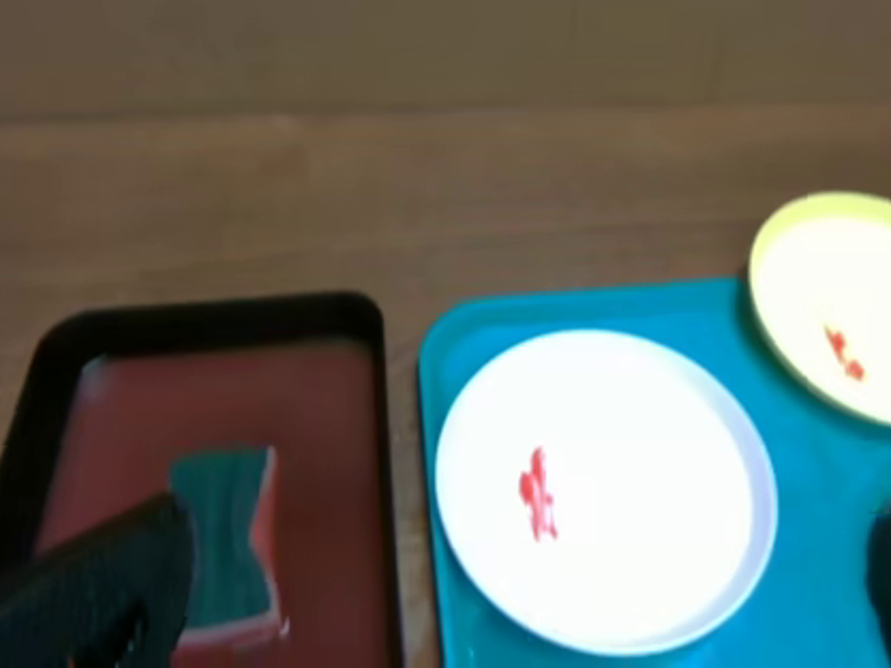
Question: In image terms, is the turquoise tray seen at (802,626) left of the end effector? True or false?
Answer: false

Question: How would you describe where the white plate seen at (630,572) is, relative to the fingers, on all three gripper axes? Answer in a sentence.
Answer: Getting the fingertips onto the white plate seen at (630,572) requires moving 5.0 cm to the right, 22.3 cm down and 18.9 cm forward.

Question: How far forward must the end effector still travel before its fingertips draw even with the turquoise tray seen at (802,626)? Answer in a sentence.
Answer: Along where the gripper points, the separation between its tips and the turquoise tray seen at (802,626) is 17.1 cm.

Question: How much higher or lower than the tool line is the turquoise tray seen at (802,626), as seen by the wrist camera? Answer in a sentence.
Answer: In the gripper's frame, the turquoise tray seen at (802,626) sits relative to its pointing line, up or down, at 24.2 cm down.

